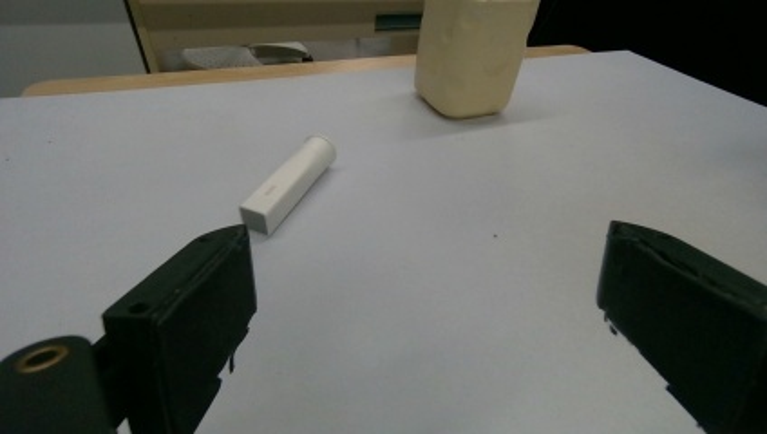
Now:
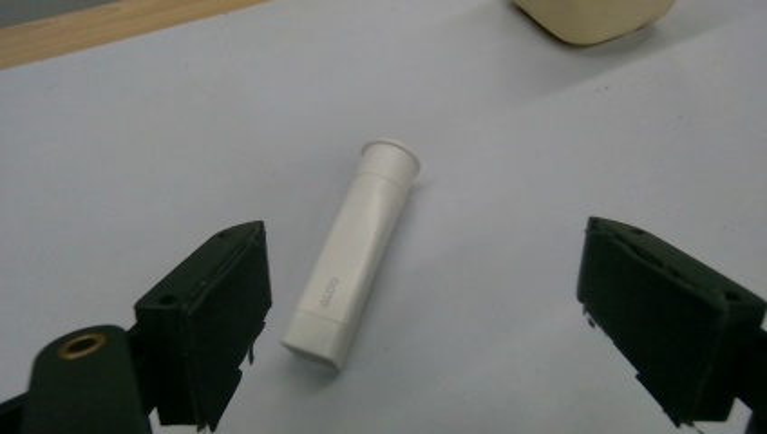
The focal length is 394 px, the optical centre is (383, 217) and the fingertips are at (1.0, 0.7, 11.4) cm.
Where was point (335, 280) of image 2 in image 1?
[274, 186]
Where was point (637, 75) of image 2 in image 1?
[483, 135]
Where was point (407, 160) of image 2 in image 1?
[329, 148]
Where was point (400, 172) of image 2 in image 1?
[324, 152]
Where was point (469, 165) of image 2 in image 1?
[369, 164]
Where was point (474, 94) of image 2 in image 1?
[382, 134]
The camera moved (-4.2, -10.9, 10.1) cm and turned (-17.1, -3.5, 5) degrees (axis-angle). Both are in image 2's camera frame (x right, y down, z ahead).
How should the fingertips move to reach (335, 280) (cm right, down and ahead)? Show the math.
Same point in image 1: (274, 186)
Lens distortion: small
Without the rotation = (274, 186) rotated by (17.1, 3.5, -5) degrees = (286, 72)
Disparity in y = 72 − 280 = -208 px
Pixels from centre = 72 − 217 = -145 px
Depth = (focal length × move down − pixels from centre × move ahead) ÷ disparity = (394 × (-10.9) − (-145) × 10.1) ÷ (-208) = (-4294.6 − (-1464.5)) ÷ (-208) = -2830.1 ÷ (-208) = 13.6 cm
Right of the camera = (x − centre x) × depth ÷ focal length = (335 − 383) × 13.6 ÷ 394 = -1.7 cm
Down from the camera = (y − centre y) × depth ÷ focal length = (280 − 217) × 13.6 ÷ 394 = 2.2 cm
Offset = (right, down, depth) − fingertips = (-1.7, 2.2, 13.6) − (1.0, 0.7, 11.4) = (-2.7, 1.5, 2.2) cm
Between the fingers? no
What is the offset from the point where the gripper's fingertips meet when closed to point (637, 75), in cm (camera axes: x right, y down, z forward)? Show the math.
Same point in image 1: (483, 135)
Lens distortion: small
Without the rotation = (483, 135) rotated by (17.1, 3.5, -5) degrees = (509, -14)
Disparity in x = 509 − 637 = -128 px
Pixels from centre = 509 − 383 = 126 px
Depth = (focal length × move right − pixels from centre × move ahead) ÷ disparity = (394 × (-4.2) − 126 × 10.1) ÷ (-128) = (-1654.8 − 1272.6) ÷ (-128) = -2927.4 ÷ (-128) = 22.9 cm
Right of the camera ≈ 15.0 cm
Down from the camera ≈ -8.3 cm
Offset = (right, down, depth) − fingertips = (15.0, -8.3, 22.9) − (1.0, 0.7, 11.4) = (14.0, -9.0, 11.5) cm
Between the fingers? no
